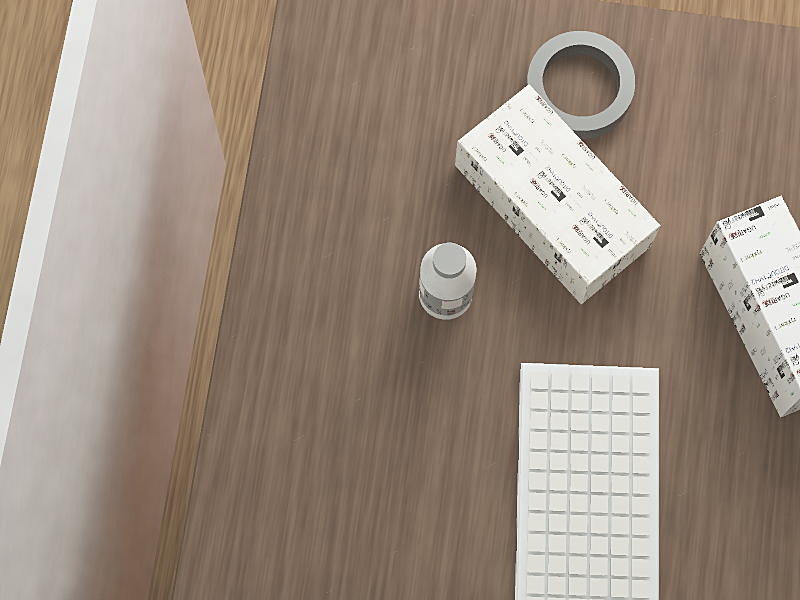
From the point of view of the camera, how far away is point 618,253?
65.35 inches

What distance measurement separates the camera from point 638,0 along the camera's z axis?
2540 mm

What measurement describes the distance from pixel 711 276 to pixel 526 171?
209mm

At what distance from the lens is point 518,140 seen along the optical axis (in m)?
1.690

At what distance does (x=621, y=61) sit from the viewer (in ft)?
5.771

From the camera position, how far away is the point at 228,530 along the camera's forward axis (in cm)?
165.3

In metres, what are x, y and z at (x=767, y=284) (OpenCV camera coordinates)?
(0.332, -0.014, 1.622)

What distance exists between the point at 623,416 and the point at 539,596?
0.606 feet

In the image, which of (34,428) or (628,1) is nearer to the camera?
(34,428)

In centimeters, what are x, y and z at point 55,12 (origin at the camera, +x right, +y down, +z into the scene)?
(-48.5, -40.5, 252.9)

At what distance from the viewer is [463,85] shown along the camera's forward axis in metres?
1.777

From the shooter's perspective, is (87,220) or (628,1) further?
(628,1)

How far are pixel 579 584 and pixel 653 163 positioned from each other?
421 mm

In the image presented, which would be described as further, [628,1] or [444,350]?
[628,1]

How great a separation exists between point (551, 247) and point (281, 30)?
1.186 ft

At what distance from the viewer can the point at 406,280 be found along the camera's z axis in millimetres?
1721

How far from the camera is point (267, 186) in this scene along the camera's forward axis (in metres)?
1.746
